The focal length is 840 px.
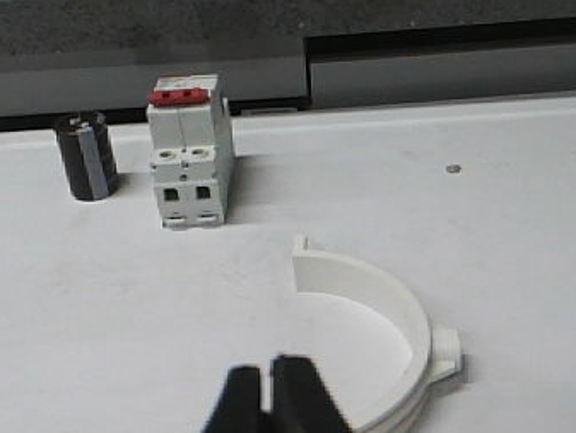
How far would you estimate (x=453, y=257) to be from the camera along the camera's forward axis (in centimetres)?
42.3

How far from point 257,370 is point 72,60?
486mm

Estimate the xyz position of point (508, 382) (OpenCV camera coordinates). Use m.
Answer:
(0.089, 0.067, 0.347)

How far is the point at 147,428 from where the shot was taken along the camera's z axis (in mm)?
344

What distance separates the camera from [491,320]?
38.1 cm

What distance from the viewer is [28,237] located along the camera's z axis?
474mm

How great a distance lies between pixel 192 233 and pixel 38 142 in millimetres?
172

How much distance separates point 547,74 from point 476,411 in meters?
0.30

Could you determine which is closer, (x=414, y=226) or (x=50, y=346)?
(x=50, y=346)

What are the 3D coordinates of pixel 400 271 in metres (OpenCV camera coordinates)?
(0.056, 0.027, 0.418)

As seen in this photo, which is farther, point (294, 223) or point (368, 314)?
point (294, 223)

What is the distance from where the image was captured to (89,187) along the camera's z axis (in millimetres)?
498

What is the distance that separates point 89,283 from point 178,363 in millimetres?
84

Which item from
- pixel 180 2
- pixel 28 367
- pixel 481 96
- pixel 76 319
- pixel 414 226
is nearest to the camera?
pixel 28 367

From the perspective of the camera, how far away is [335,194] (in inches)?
19.04

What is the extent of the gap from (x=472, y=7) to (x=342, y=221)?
165mm

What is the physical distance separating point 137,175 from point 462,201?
19.9cm

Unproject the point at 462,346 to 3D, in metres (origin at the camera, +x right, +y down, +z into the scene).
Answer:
(0.075, 0.056, 0.368)

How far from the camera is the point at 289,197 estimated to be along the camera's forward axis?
1.589 feet

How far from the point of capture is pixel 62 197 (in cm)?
50.7

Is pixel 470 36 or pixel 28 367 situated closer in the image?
pixel 28 367

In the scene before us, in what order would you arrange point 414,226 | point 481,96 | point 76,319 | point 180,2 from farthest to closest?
point 481,96 > point 180,2 > point 414,226 > point 76,319

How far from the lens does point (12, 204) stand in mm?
507
